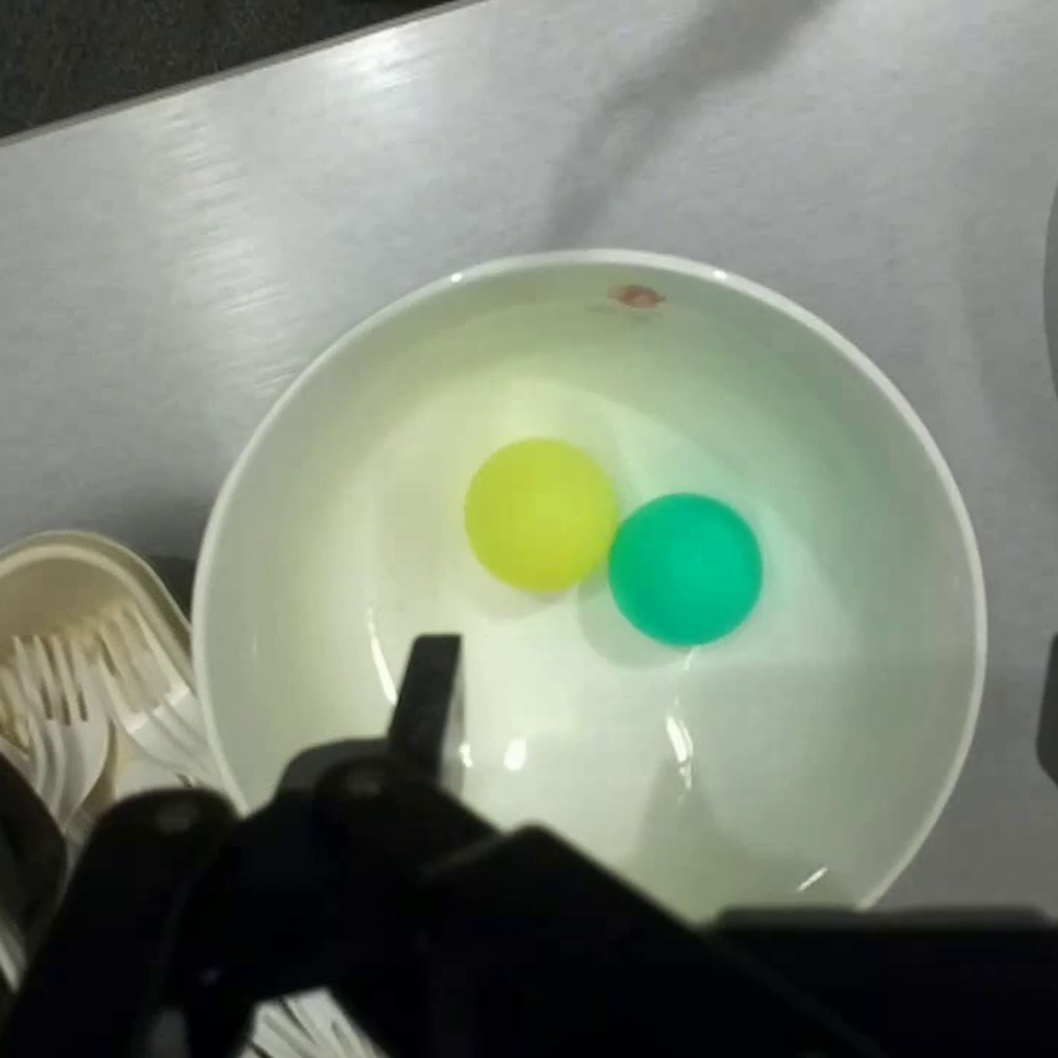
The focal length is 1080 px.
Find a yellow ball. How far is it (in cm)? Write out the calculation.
Location: (540, 515)
Edge pixels: (541, 438), (541, 594)
Span in the image = 594 - 438 = 156 px
Actual span ≈ 4.0 cm
Depth = focal length · actual span / span in the image = 1080 · 4.0 / 156 = 27.7 cm
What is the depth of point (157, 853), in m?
0.102
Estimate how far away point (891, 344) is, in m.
0.302
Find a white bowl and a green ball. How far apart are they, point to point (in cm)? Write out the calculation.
White bowl: at (844, 719), depth ≈ 27.5 cm
Green ball: at (685, 569), depth ≈ 26.9 cm
Offset across the image ≈ 5.6 cm
Depth offset = 27.5 - 26.9 = 0.6 cm
Total distance = √(offset across the image² + depth offset²) = √(5.6² + 0.6²) = 5.6 cm
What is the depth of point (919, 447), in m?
0.229
